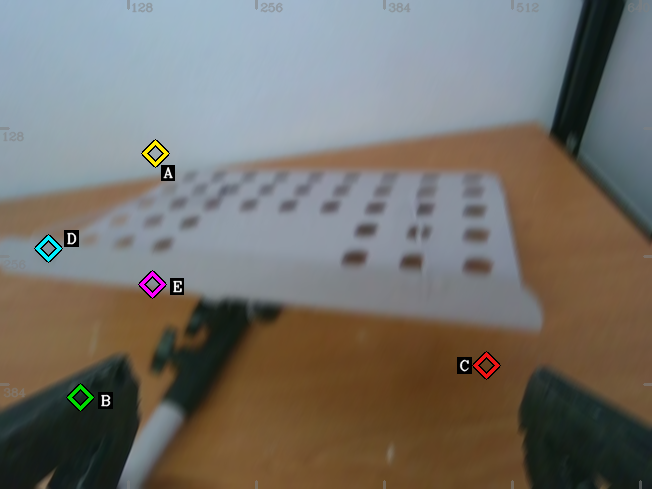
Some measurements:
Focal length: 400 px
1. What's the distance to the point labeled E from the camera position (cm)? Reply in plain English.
Along the camera's viewing axis, the point labeled E is 27.5 cm out.
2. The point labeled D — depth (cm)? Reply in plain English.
The depth at the point labeled D is 30.5 cm.
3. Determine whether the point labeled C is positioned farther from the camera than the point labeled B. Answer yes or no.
yes
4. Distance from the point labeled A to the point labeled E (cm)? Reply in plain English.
Straight-line distance, the point labeled E to the point labeled A: 32.5 cm.
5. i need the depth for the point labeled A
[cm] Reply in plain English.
The point labeled A has a depth from the camera of 54.0 cm.
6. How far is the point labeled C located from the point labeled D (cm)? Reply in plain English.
Taking depth into account, the point labeled C and the point labeled D are 33.8 cm apart.
